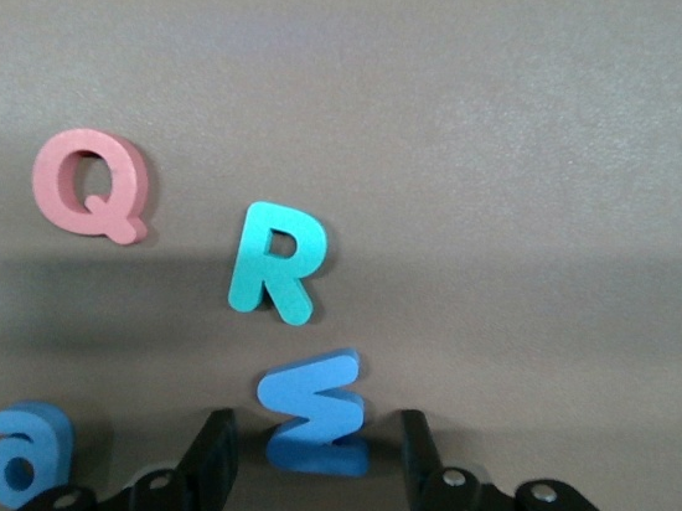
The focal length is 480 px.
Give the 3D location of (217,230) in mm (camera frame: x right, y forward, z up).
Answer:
(-39, 151, 8)

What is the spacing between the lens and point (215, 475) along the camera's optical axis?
13.2cm

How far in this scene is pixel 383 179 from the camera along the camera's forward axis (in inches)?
5.75

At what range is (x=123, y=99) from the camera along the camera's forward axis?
15.0 cm

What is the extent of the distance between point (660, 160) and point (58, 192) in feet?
0.591

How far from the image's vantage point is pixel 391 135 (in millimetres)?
145

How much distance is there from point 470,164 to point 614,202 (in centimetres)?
4.4

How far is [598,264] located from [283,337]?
9.9cm

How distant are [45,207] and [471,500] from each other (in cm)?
14.3

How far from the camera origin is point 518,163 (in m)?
0.142

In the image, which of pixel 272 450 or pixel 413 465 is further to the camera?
pixel 272 450

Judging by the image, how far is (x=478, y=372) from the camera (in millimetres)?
149

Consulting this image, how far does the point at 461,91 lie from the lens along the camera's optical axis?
14.2 cm

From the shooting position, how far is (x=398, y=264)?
148 millimetres

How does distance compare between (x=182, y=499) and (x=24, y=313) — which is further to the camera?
(x=24, y=313)

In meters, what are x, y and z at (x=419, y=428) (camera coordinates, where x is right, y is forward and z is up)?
(0.023, 0.139, -0.050)

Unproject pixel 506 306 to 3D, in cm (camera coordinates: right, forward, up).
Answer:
(5.1, 14.6, -1.6)

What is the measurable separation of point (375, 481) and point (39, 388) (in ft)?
0.381

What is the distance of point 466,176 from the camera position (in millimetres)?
144

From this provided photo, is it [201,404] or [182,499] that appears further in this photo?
[201,404]

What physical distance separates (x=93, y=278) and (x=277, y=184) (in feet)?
0.222
